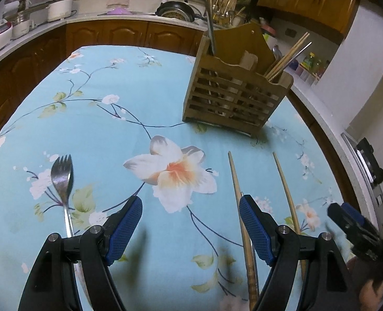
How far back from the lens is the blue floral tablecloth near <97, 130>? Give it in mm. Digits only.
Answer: 201
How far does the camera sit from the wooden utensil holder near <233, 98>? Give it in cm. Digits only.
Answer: 22.9
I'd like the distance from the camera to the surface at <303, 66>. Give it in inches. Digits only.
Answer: 31.4
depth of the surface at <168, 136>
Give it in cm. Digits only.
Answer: 23.2
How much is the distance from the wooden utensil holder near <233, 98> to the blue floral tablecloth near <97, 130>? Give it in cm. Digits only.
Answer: 20.5
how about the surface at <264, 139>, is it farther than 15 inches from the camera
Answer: no
